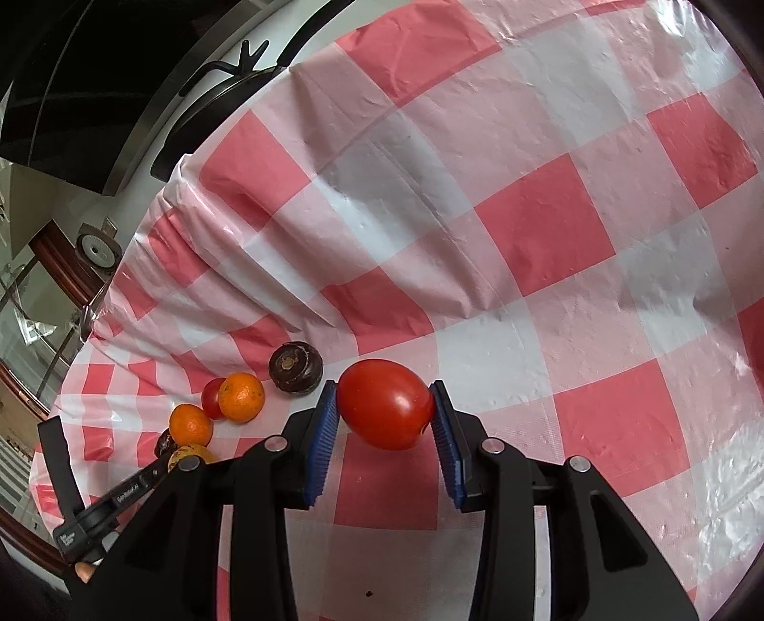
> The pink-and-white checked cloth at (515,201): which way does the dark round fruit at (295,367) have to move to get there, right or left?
right
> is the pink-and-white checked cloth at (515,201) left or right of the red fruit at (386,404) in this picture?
right
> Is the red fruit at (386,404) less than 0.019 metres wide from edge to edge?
no
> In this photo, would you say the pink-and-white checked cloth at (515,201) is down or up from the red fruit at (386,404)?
up
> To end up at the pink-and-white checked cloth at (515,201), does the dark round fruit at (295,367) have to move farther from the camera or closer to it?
closer
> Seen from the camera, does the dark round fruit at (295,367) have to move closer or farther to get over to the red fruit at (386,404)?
closer
